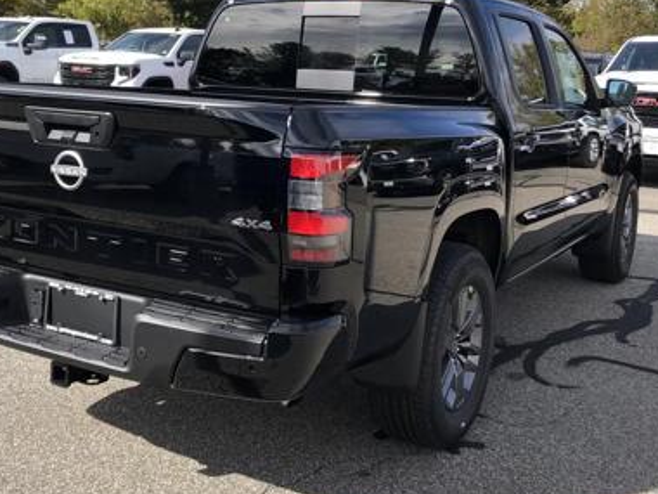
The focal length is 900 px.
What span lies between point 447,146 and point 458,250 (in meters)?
0.43

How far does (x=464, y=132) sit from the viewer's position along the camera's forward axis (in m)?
3.63

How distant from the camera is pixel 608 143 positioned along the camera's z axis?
19.0 ft

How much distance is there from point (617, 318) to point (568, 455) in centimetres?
221

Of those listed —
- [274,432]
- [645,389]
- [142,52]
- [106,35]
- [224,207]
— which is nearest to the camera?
[224,207]

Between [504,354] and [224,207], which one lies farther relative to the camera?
[504,354]

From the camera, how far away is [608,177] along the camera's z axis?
594 cm

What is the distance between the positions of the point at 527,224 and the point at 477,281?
864 mm

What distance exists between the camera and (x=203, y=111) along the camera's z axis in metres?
2.82

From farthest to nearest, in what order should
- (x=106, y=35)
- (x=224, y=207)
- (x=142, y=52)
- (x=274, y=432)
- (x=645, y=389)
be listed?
(x=106, y=35) → (x=142, y=52) → (x=645, y=389) → (x=274, y=432) → (x=224, y=207)

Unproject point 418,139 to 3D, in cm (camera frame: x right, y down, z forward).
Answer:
(32, -39, 326)

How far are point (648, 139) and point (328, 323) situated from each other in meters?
9.11

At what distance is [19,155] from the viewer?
10.5ft

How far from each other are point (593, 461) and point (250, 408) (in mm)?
1437

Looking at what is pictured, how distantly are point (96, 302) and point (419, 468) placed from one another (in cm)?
141

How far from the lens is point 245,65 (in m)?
4.58

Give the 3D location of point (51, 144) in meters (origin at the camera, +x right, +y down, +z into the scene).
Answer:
(-0.98, -0.36, 3.10)

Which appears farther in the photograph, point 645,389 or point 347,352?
point 645,389

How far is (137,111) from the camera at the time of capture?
293 centimetres

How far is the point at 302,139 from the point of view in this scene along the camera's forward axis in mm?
2734

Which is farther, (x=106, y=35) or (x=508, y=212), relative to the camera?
(x=106, y=35)

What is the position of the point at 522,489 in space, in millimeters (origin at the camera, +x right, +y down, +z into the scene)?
(703, 885, 3429)

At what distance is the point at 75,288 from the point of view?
10.2 feet
